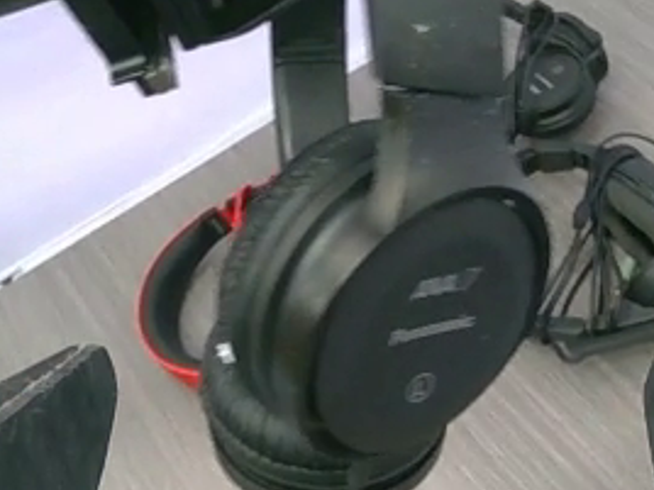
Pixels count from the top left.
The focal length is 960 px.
Operator: point <628, 447> vs point <255, 25>, which is further away
Answer in a sentence.
Robot: Between point <628, 447> and point <255, 25>, the greater distance from the camera belongs to point <628, 447>.
Operator: Given point <386, 69> and point <621, 483>, return the one closer to the camera. Answer in a sentence.
Robot: Between point <386, 69> and point <621, 483>, the lens is nearest to point <386, 69>.
Operator: Is it the case that point <484, 215> is closer to the camera than point <545, 447>?
Robot: yes
Operator: Judging from the image, how far is point <582, 383> from point <386, 69>? Measure in inches. Answer in a sentence.
Robot: In the real scene, point <582, 383> and point <386, 69> are separated by 19.6 inches, point to point.
Operator: Please give distance of point <628, 447> from point <545, 447>. Measure in inches. Answer in a sentence.
Robot: Taking depth into account, point <628, 447> and point <545, 447> are 2.0 inches apart.
Operator: Point <621, 483> and point <484, 215>: distance? Measure in inches. Answer in a sentence.
Robot: The distance of point <621, 483> from point <484, 215> is about 18.0 inches.
